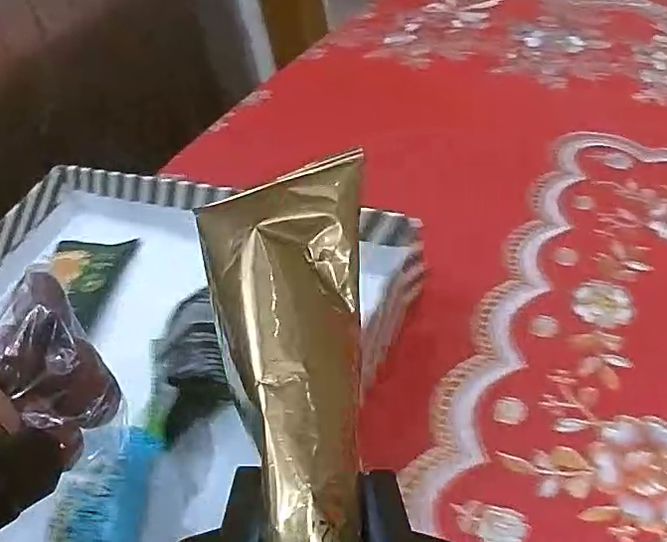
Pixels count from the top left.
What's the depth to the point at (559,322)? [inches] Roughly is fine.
10
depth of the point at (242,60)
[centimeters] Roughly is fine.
74
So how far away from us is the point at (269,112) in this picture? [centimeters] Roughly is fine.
41
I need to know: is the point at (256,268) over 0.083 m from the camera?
yes
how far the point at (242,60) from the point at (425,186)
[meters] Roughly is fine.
0.50
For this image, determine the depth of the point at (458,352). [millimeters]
246
